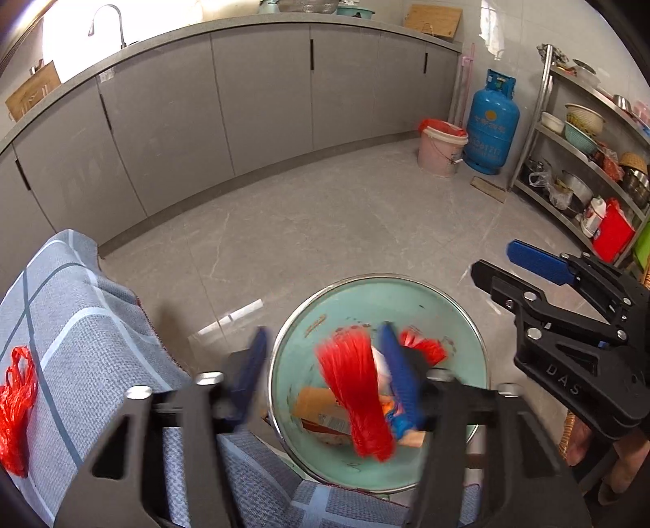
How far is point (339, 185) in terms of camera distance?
1.084m

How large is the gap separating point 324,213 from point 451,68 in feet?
4.875

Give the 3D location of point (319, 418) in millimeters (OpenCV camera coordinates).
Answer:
(-2, 168, 241)

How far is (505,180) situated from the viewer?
1.222 metres

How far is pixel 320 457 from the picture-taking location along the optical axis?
0.202 metres

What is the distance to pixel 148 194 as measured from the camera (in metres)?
0.801

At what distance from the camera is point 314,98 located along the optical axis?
36.79 inches

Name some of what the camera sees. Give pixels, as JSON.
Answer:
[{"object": "grey-blue checked cloth", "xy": [81, 324]}, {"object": "metal shelf rack", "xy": [572, 150]}]

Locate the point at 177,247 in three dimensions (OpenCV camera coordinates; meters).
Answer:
(-0.558, -0.073, 0.852)

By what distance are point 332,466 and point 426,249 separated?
31.37 inches

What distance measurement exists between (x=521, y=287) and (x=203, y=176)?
3.532 feet

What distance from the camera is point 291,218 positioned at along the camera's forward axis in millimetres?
943

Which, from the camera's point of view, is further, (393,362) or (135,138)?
(135,138)

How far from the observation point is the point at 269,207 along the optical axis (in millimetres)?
985

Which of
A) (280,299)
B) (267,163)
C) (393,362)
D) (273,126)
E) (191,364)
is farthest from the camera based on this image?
(267,163)

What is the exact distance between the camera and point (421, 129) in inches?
42.19

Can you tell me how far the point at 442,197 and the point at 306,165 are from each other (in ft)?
2.246

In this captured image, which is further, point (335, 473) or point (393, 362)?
point (335, 473)
